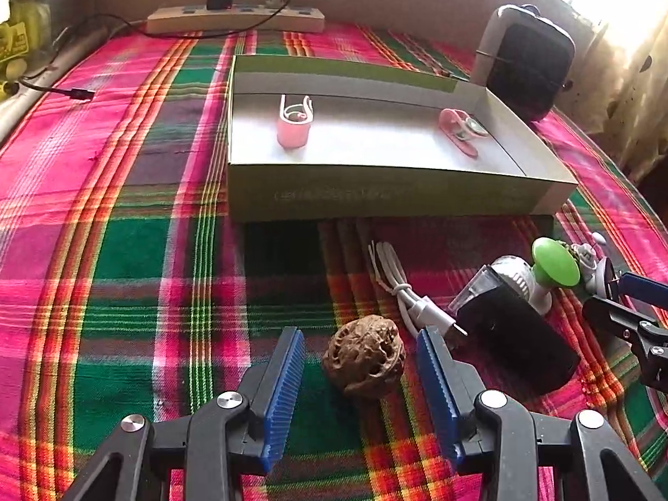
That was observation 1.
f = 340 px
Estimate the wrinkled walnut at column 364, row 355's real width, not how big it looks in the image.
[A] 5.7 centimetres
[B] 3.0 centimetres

B

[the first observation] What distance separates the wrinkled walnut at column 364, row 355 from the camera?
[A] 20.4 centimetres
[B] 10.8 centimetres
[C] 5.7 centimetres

B

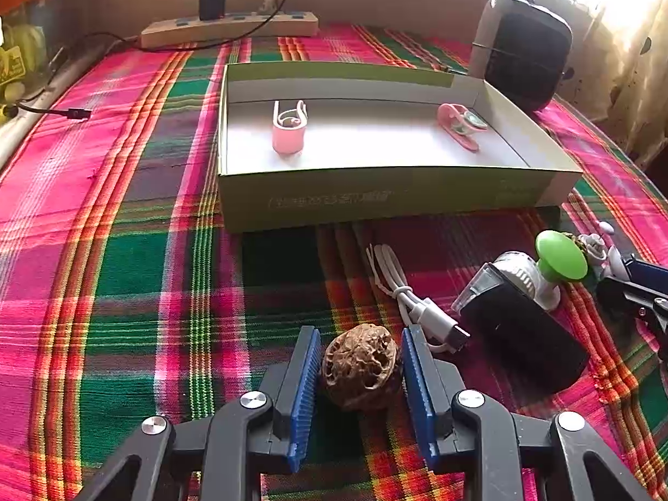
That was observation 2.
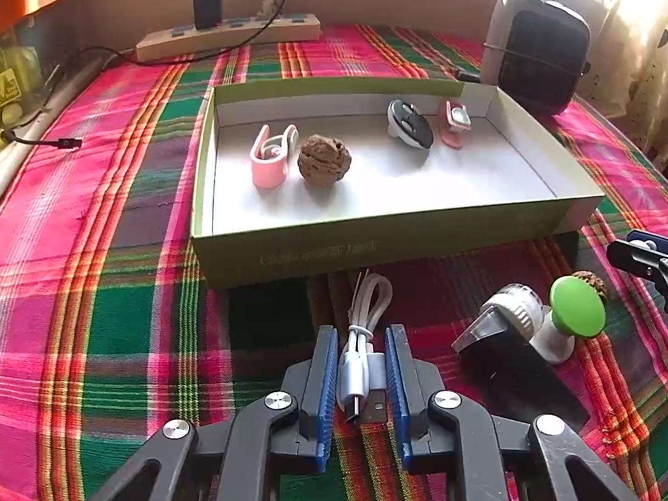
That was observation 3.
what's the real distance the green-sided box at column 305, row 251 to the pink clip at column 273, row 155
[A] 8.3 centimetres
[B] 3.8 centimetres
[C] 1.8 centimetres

A

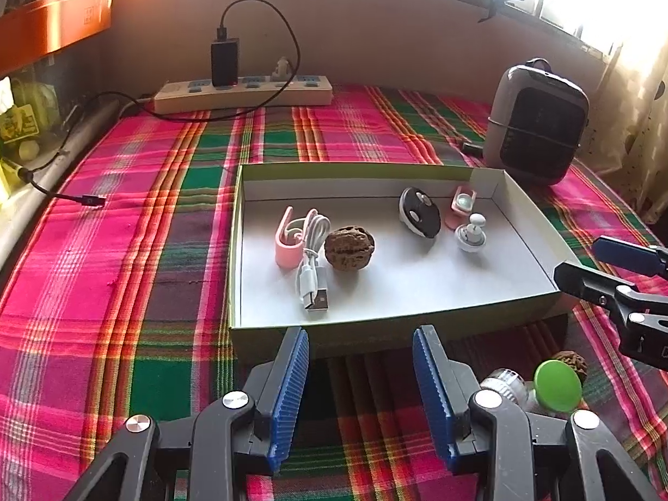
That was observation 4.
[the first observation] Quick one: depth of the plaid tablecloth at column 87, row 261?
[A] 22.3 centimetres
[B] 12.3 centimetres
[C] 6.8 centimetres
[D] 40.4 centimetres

B

